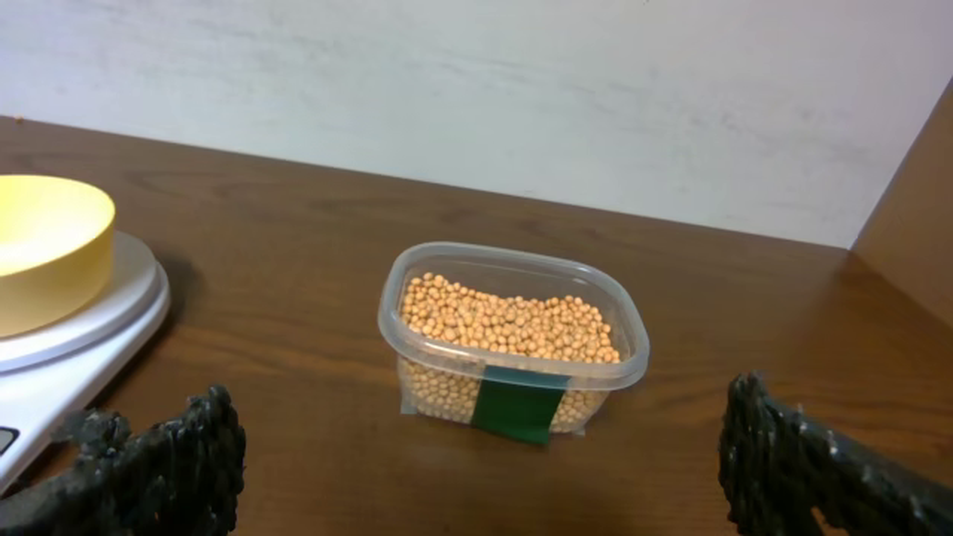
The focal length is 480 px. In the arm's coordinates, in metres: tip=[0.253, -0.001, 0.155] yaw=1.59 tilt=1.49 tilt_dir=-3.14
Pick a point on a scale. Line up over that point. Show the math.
Scale: at (61, 359)
Spot straight below the gripper: below the picture
Offset right in the picture ≈ -0.211 m
Offset up in the picture ≈ 0.138 m
Picture right, in the arm's axes = (cos(yaw), sin(yaw)) = (cos(1.59), sin(1.59)) = (-0.019, 1.000)
Picture up, in the arm's axes = (-sin(yaw), cos(yaw)) = (-1.000, -0.019)
Move = offset right * picture right + offset up * picture up = -0.211 * (-0.019, 1.000) + 0.138 * (-1.000, -0.019) = (-0.134, -0.214) m
New position = tip + move = (0.253, -0.001) + (-0.134, -0.214) = (0.119, -0.215) m
Length of the move = sqrt((-0.134)^2 + (-0.214)^2) = 0.252 m
Already lined up (within 0.02 m)? 0.252 >= 0.02, so no
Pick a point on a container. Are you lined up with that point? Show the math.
Container: at (444, 367)
Spot straight below the gripper: below the picture
Offset right in the picture ≈ -0.002 m
Offset up in the picture ≈ 0.128 m
Picture right, in the arm's axes = (cos(yaw), sin(yaw)) = (cos(1.59), sin(1.59)) = (-0.019, 1.000)
Picture up, in the arm's axes = (-sin(yaw), cos(yaw)) = (-1.000, -0.019)
Move = offset right * picture right + offset up * picture up = -0.002 * (-0.019, 1.000) + 0.128 * (-1.000, -0.019) = (-0.128, -0.004) m
New position = tip + move = (0.253, -0.001) + (-0.128, -0.004) = (0.125, -0.005) m
Length of the move = sqrt((-0.128)^2 + (-0.004)^2) = 0.128 m
Lined up (within 0.02 m)? 0.128 >= 0.02, so no
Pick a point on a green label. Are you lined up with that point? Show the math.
Green label: at (514, 410)
Spot straight below the gripper: below the picture
Offset right in the picture ≈ 0.043 m
Offset up in the picture ≈ 0.136 m
Picture right, in the arm's axes = (cos(yaw), sin(yaw)) = (cos(1.59), sin(1.59)) = (-0.019, 1.000)
Picture up, in the arm's axes = (-sin(yaw), cos(yaw)) = (-1.000, -0.019)
Move = offset right * picture right + offset up * picture up = 0.043 * (-0.019, 1.000) + 0.136 * (-1.000, -0.019) = (-0.137, 0.040) m
New position = tip + move = (0.253, -0.001) + (-0.137, 0.040) = (0.116, 0.039) m
Length of the move = sqrt((-0.137)^2 + 0.040^2) = 0.143 m
Lined up (within 0.02 m)? 0.143 >= 0.02, so no
